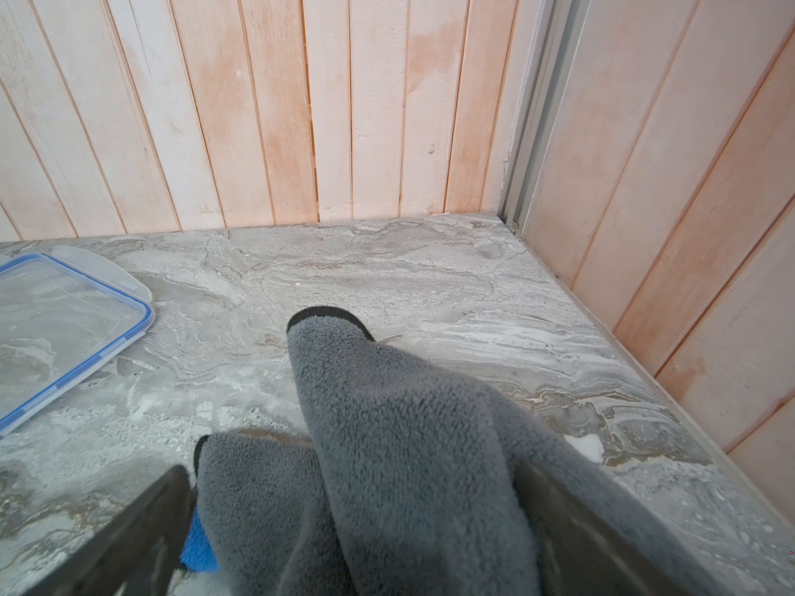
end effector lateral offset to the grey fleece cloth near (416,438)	right 14 millimeters
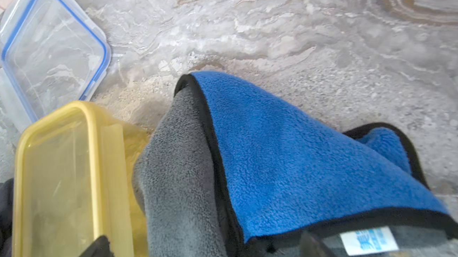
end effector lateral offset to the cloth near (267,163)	right 42 millimeters
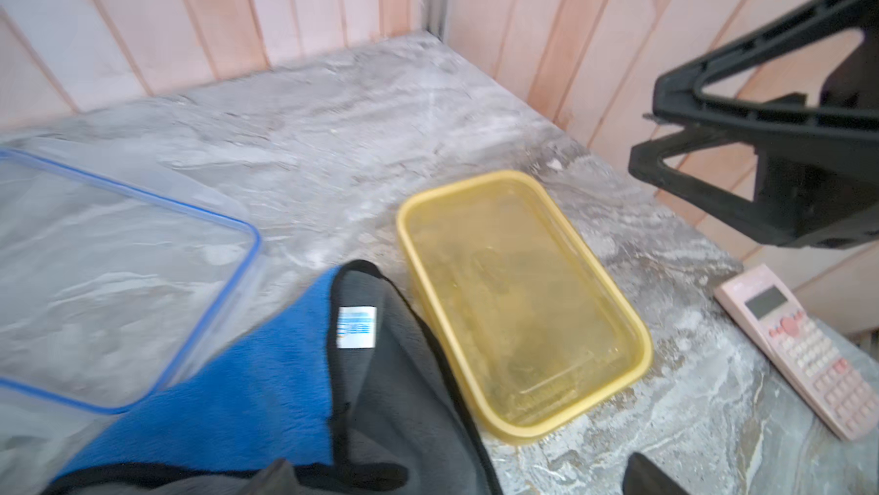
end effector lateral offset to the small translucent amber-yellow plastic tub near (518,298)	right 51 millimeters
